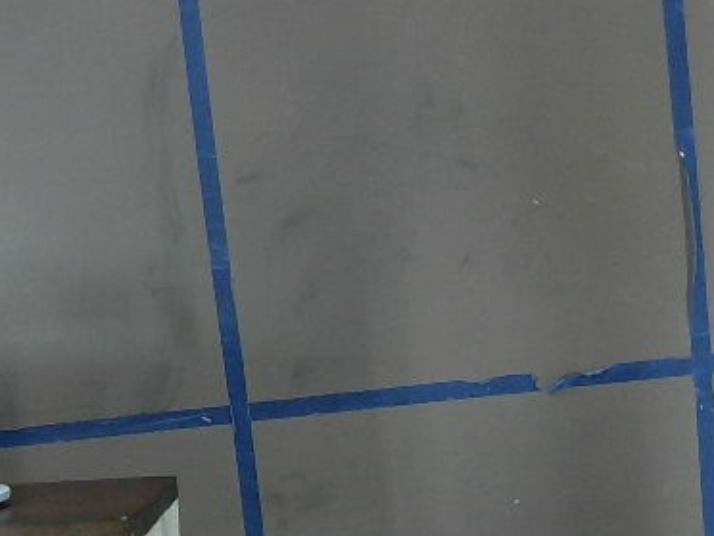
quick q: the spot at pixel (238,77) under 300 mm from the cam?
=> no
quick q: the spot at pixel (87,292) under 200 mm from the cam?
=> no
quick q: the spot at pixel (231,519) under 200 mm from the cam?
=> no
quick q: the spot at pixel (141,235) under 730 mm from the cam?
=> yes
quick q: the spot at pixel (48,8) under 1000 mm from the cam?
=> yes
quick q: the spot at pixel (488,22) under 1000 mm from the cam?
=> yes
